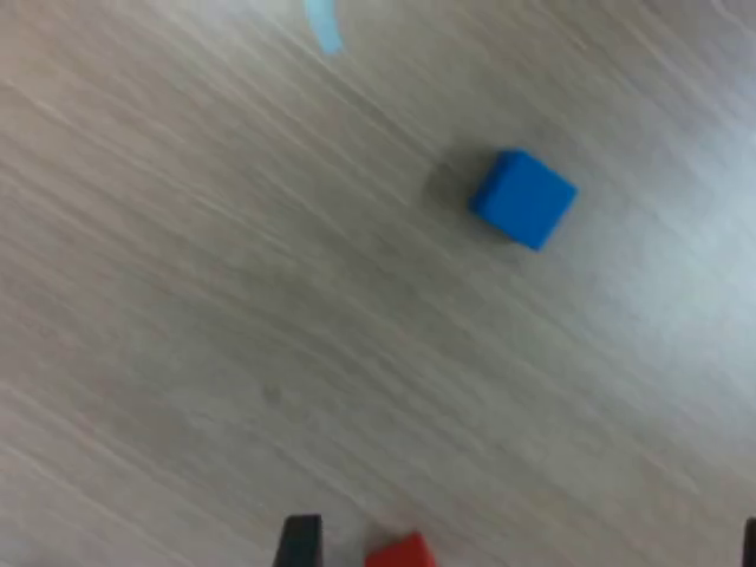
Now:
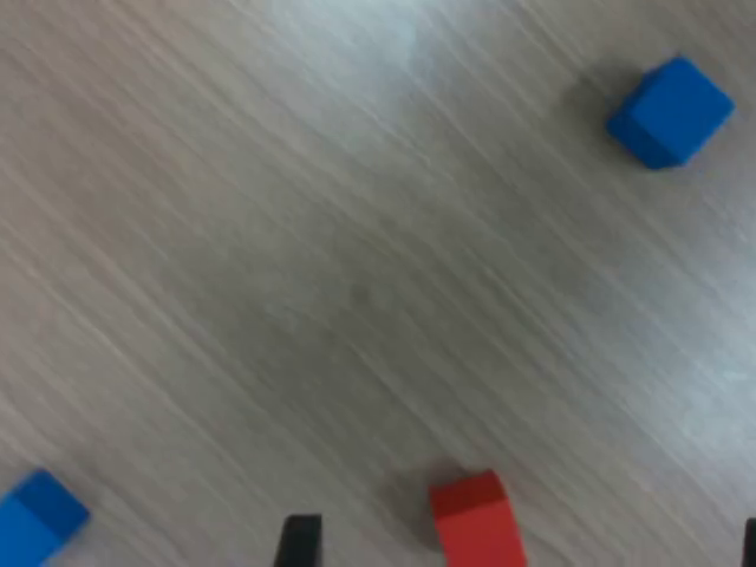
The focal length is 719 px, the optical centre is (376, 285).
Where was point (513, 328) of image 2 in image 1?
[415, 403]
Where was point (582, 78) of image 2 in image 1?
[439, 164]
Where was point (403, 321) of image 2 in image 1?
[313, 412]
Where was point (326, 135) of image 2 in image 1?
[212, 255]
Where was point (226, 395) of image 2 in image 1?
[162, 502]
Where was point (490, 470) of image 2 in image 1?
[416, 531]
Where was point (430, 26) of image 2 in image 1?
[292, 140]
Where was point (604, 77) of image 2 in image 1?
[462, 163]
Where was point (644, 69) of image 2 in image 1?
[499, 149]
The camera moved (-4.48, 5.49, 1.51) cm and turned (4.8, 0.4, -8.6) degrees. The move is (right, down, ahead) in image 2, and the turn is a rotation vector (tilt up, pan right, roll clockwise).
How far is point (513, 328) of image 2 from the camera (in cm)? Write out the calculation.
Same point in image 1: (415, 403)
Lens distortion: small
Corrected for the turn = (415, 403) rotated by (-4.8, -0.4, 8.6) degrees = (388, 470)
Disparity in y = 470 − 328 = 142 px
Pixels from centre = 470 − 285 = 185 px
Depth = (focal length × move down − pixels from centre × move ahead) ÷ disparity = (719 × 5.49 − 185 × 1.51) ÷ 142 = (3947.31 − 279.35) ÷ 142 = 3667.96 ÷ 142 = 25.8 cm
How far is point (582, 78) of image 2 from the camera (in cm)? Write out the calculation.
Same point in image 1: (439, 164)
Lens distortion: small
Corrected for the turn = (439, 164) rotated by (-4.8, -0.4, 8.6) degrees = (446, 235)
Disparity in y = 235 − 78 = 157 px
Pixels from centre = 235 − 285 = -50 px
Depth = (focal length × move down − pixels from centre × move ahead) ÷ disparity = (719 × 5.49 − (-50) × 1.51) ÷ 157 = (3947.31 − (-75.5)) ÷ 157 = 4022.81 ÷ 157 = 25.6 cm
